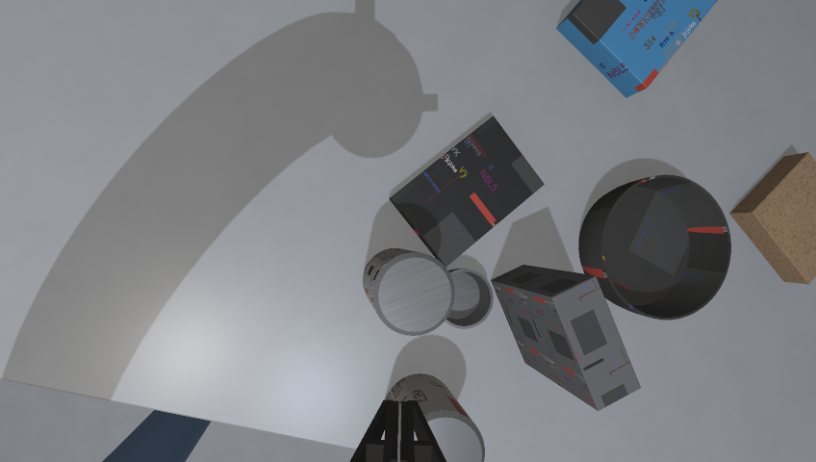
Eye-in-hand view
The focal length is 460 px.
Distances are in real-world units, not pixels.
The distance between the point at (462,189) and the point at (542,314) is 15 cm.
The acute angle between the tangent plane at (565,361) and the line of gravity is 0 deg.
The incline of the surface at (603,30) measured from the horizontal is 0 deg.
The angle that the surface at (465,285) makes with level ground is 0 deg.
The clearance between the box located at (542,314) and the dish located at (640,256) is 6 cm.
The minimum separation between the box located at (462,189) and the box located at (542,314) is 5 cm.
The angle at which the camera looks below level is 80 deg.
